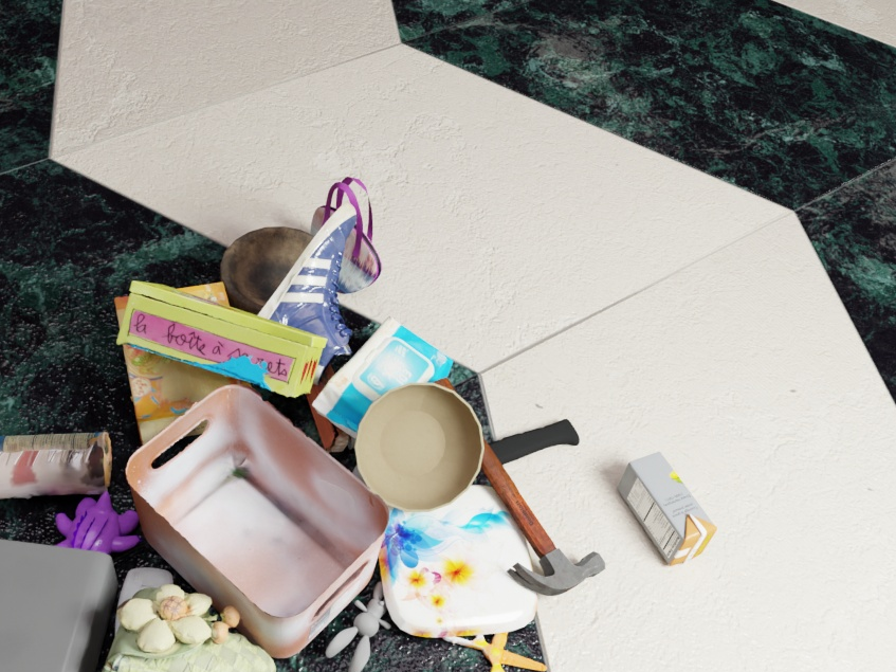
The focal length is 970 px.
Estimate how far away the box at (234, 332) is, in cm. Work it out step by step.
Edges: (126, 305), (322, 368)
Real size ≈ 24.2 cm
Apparent size = √((322 - 126)² + (368 - 305)²) = 206 px
Distance = focal length × real size / apparent size = 970 × 24.2 / 206 = 114.0 cm
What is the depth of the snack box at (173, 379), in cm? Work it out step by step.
Edges: (117, 296), (144, 444)
Real size ≈ 19.3 cm
Apparent size = √((144 - 117)² + (444 - 296)²) = 150 px
Distance = focal length × real size / apparent size = 970 × 19.3 / 150 = 124.8 cm
